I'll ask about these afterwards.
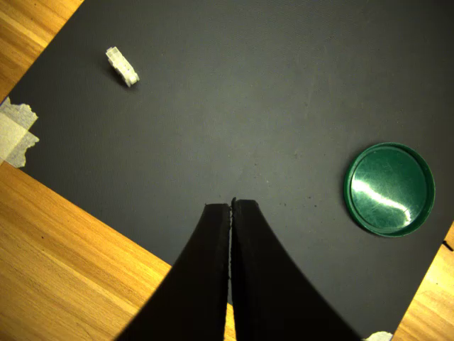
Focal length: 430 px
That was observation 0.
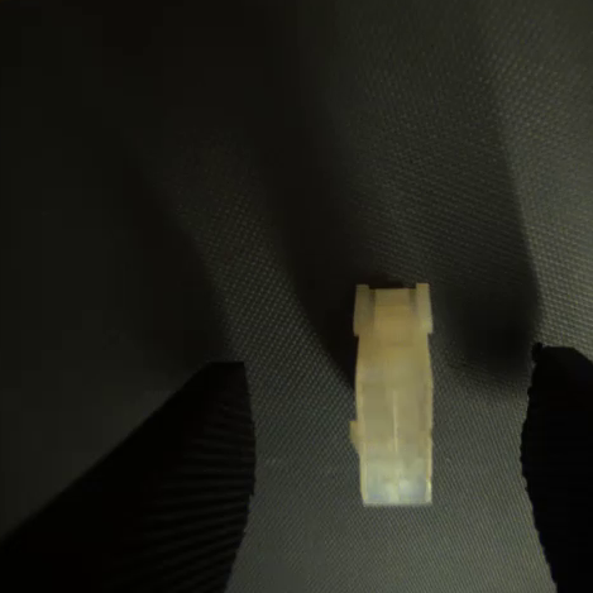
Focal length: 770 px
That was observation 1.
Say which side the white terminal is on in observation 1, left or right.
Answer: right
